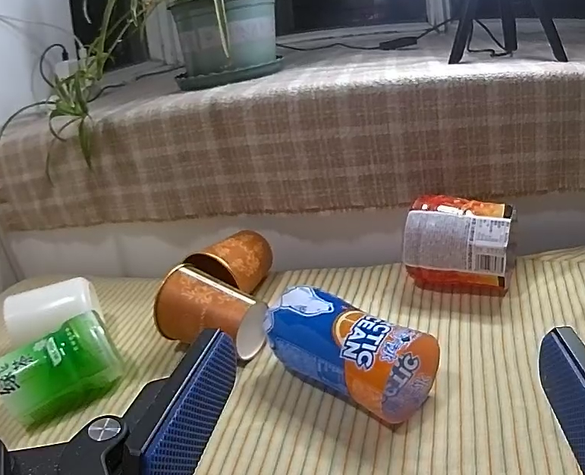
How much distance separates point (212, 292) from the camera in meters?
0.39

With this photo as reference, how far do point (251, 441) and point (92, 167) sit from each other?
1.265ft

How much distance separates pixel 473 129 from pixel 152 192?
36.1 centimetres

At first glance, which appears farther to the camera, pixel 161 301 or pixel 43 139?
pixel 43 139

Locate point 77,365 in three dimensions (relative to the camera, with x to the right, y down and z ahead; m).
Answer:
(-0.186, 0.108, 0.356)

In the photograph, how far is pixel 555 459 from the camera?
9.25 inches

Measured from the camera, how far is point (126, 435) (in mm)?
81

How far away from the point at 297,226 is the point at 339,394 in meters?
0.22

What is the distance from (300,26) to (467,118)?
888 mm

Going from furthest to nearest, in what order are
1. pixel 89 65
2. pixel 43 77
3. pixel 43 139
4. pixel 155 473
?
pixel 43 77, pixel 43 139, pixel 89 65, pixel 155 473

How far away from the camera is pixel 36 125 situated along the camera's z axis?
588 mm

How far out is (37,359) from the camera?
0.35m

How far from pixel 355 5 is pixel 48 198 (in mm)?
904

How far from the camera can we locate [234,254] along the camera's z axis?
0.45 metres

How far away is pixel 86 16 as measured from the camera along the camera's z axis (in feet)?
2.82

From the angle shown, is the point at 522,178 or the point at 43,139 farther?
the point at 43,139

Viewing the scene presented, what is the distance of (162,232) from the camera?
56.0cm

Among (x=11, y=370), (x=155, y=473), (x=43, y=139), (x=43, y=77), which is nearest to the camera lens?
(x=155, y=473)

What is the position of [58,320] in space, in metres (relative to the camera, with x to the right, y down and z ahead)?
(-0.229, 0.081, 0.406)

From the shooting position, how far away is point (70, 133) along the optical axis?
1.720 feet

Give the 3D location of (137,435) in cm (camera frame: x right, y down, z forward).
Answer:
(-3.1, 3.8, 8.1)

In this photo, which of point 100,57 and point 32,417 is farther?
point 100,57

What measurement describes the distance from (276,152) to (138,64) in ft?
2.81
